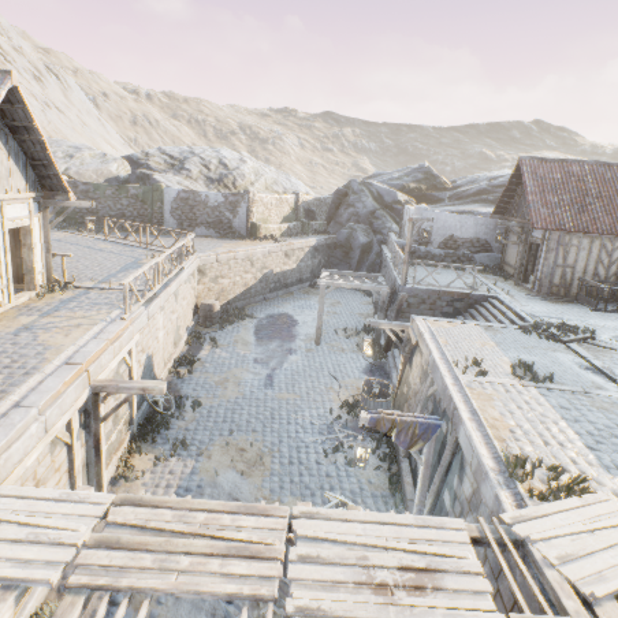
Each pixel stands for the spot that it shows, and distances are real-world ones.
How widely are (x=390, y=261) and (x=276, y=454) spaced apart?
50.2 feet

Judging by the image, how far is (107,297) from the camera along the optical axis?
14069mm

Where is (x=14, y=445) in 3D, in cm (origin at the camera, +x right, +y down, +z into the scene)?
(-433, 198, 655)

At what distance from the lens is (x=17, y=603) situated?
4177 millimetres

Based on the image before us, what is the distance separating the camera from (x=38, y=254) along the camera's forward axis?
13.7 meters

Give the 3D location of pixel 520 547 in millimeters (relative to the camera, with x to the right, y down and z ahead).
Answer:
(2526, 2838, 5350)

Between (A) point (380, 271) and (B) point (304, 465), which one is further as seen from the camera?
(A) point (380, 271)

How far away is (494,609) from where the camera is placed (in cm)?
426

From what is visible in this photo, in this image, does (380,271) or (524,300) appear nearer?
(524,300)

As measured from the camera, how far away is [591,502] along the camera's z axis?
6.09 m

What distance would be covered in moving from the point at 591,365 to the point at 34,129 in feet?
52.4

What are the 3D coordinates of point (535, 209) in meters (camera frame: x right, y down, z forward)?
(9.75, -4.30, 18.60)

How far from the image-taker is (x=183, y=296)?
19043 millimetres

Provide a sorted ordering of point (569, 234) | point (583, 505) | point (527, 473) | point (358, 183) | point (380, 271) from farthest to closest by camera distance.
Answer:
point (358, 183) > point (380, 271) > point (569, 234) > point (527, 473) > point (583, 505)

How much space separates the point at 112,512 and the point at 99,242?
71.0 ft

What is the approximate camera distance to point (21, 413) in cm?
710

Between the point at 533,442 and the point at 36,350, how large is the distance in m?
10.2

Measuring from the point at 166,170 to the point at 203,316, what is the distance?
747 inches

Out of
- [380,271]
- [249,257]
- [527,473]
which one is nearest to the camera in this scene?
[527,473]

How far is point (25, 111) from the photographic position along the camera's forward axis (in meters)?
10.9

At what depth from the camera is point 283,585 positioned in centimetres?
706

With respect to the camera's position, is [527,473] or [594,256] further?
[594,256]

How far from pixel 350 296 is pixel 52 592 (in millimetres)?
24119
